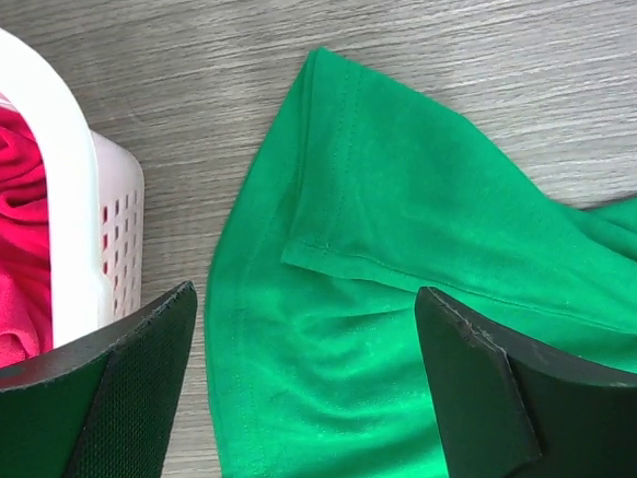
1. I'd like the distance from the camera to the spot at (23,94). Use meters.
Its depth is about 0.108 meters.
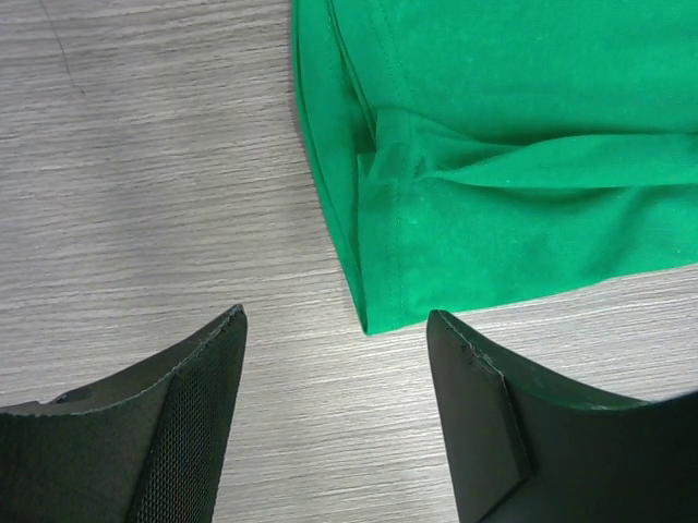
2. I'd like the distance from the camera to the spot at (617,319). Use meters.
Its depth is about 0.240 meters.
